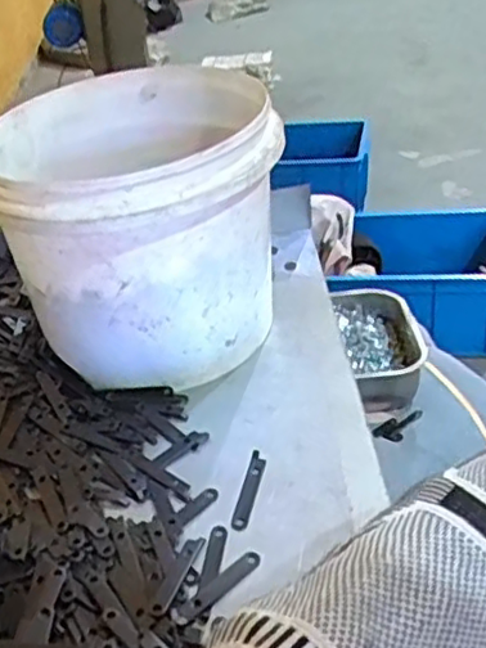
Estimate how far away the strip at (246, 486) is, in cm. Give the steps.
Endpoints: (260, 453), (237, 530)
True span ≈ 4.3 cm
Span in the image = √((260 - 237)² + (530 - 453)²) = 80 px
Focal length ≈ 770 px
Distance from the camera = focal length · true span / span in the image = 770 · 4.3 / 80 = 41.4 cm
